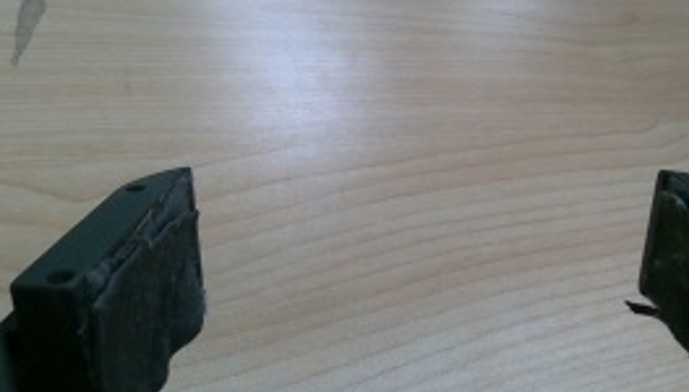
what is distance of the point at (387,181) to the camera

Seen from the camera, the point at (387,181) lies at a depth of 17.9 centimetres.

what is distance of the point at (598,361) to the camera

Seen from the camera, the point at (598,361) lies at a depth of 14.5 centimetres.

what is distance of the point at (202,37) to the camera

Seen from the camera, the point at (202,37) lies at a depth of 21.9 centimetres.

